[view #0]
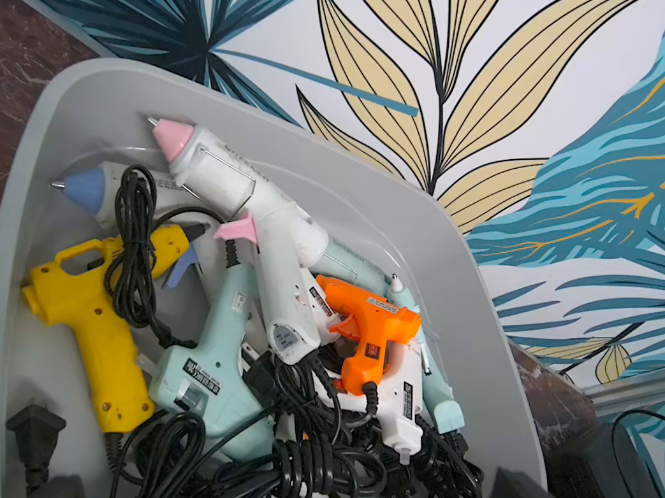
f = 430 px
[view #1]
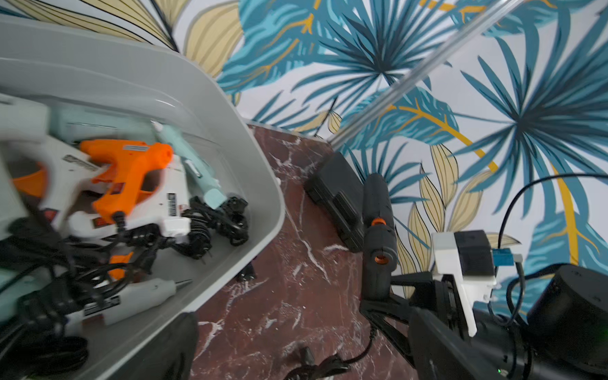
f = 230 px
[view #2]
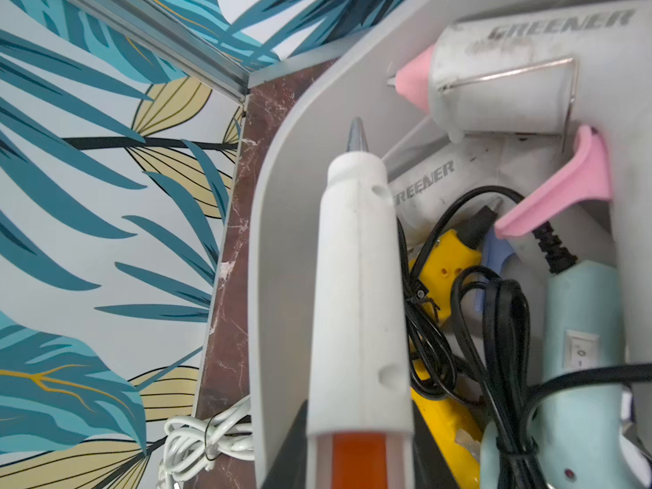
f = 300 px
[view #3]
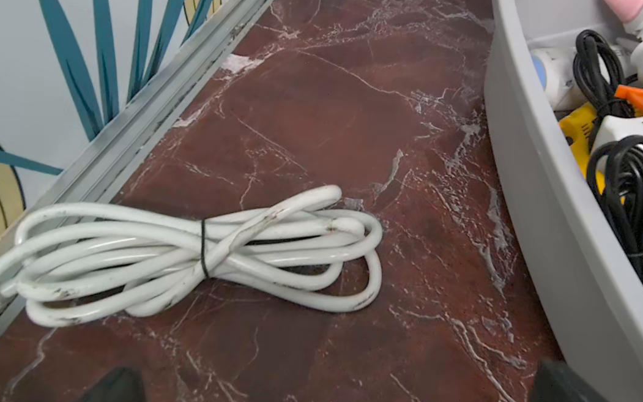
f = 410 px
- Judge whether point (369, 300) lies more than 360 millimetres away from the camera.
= no
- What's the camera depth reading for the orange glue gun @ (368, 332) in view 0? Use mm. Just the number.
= 353
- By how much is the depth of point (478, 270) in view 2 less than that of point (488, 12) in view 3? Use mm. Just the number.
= 218
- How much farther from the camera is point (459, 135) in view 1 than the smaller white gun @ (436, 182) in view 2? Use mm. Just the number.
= 470
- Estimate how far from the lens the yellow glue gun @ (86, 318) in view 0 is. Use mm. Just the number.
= 248
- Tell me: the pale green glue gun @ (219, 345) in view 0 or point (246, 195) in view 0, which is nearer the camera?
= pale green glue gun @ (219, 345) in view 0
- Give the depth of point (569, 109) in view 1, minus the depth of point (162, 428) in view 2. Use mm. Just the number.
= 82
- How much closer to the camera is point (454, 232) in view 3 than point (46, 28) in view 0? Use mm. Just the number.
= 104
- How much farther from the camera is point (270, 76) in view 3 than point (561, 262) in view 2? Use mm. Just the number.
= 196
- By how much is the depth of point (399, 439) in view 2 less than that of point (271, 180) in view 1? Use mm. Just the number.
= 343
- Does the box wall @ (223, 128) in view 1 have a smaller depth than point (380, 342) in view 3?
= no
